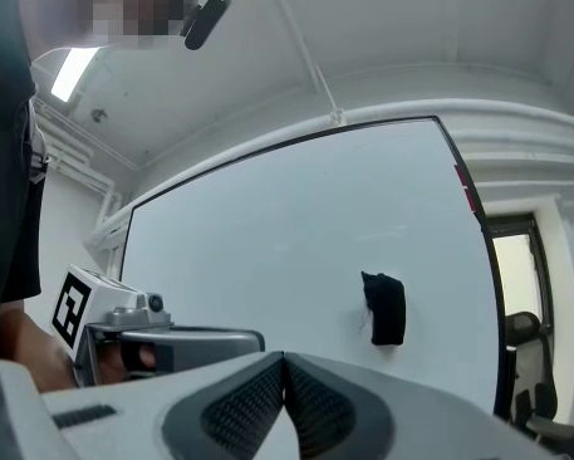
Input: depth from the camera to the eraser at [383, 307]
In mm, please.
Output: 295 millimetres
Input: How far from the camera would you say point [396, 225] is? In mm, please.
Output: 373 millimetres
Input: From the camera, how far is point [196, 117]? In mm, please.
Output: 2021 millimetres
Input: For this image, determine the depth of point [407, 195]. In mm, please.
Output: 387 millimetres
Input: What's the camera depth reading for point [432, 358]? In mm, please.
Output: 249 millimetres
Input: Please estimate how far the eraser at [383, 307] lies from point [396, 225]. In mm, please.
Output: 178 millimetres
